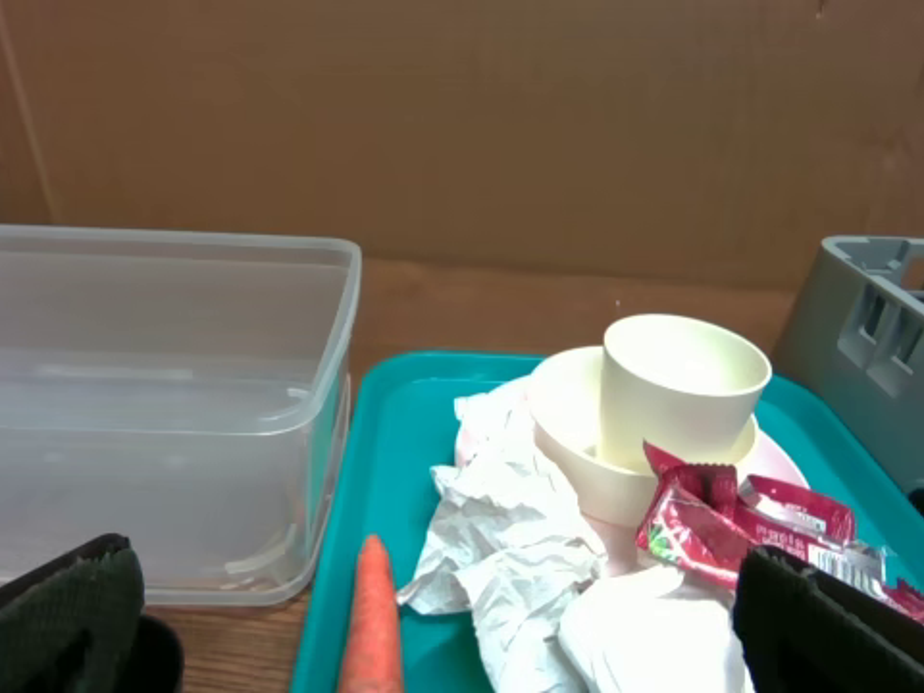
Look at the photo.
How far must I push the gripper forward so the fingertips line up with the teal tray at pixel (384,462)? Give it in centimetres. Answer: 22.2cm
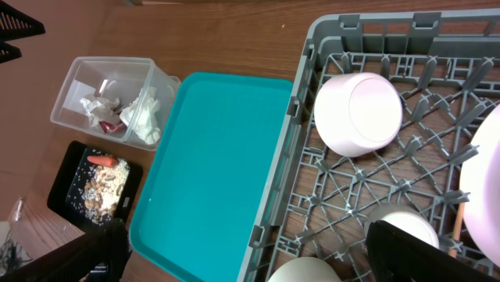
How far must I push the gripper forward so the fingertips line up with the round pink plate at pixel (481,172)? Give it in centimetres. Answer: 18.5cm
